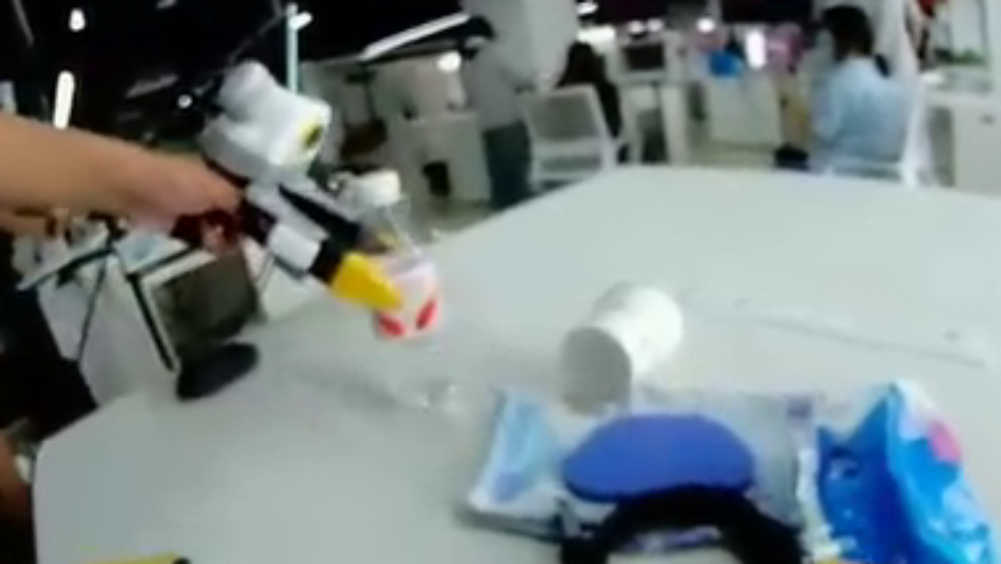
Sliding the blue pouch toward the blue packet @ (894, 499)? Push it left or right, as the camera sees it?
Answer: Right.
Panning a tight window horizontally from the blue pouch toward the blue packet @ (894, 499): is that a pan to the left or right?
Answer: Right.
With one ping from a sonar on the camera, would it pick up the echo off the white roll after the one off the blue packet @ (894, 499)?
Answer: Yes.
